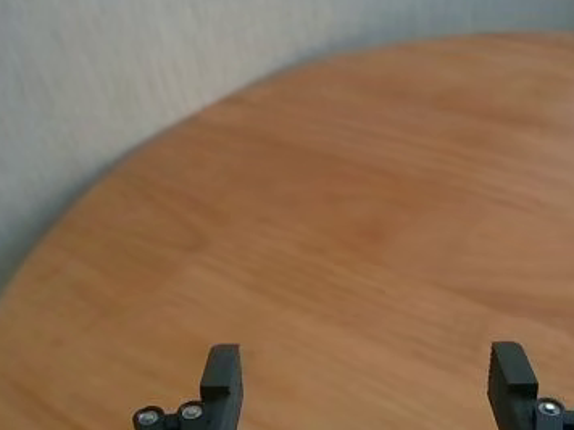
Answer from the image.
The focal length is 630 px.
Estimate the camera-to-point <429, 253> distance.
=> 348 mm
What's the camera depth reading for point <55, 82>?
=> 416 mm
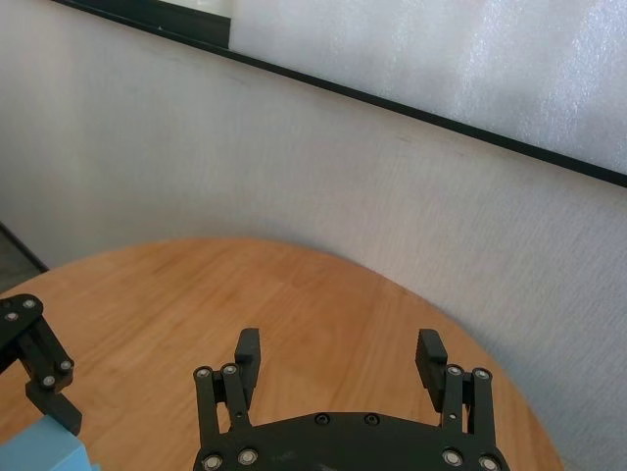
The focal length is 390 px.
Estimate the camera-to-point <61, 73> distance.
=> 985 mm
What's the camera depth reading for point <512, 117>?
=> 415 mm
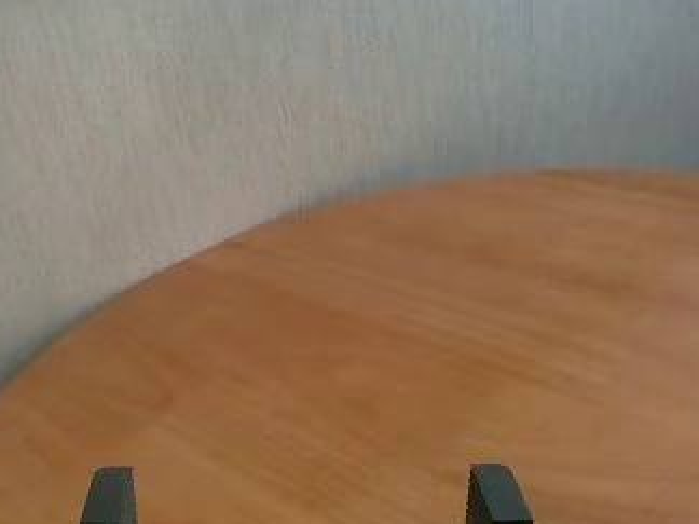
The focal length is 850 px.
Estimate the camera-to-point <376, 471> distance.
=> 382 mm
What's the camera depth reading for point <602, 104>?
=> 781 mm
